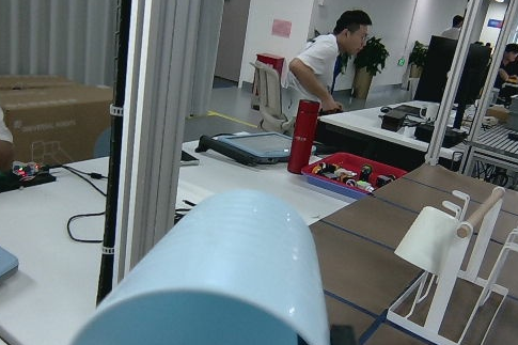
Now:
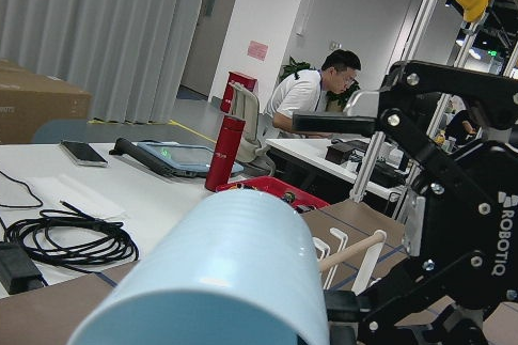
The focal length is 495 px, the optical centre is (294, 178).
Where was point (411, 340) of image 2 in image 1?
moved
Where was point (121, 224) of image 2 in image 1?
hidden
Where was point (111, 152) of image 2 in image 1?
[197, 150]
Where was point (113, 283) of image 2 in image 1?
hidden
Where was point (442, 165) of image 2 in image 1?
moved
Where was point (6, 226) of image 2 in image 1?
hidden
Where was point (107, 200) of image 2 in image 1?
[214, 194]
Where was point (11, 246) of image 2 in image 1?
hidden
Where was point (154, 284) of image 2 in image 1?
on the gripper
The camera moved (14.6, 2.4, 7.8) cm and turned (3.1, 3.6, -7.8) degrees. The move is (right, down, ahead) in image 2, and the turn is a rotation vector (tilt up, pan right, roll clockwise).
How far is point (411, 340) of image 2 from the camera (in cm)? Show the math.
Match in image 1: it moved, so can't triangulate
Depth ≈ 24.8 cm
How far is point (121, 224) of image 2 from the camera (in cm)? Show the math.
Match in image 1: hidden, so can't triangulate
Depth ≈ 98.7 cm
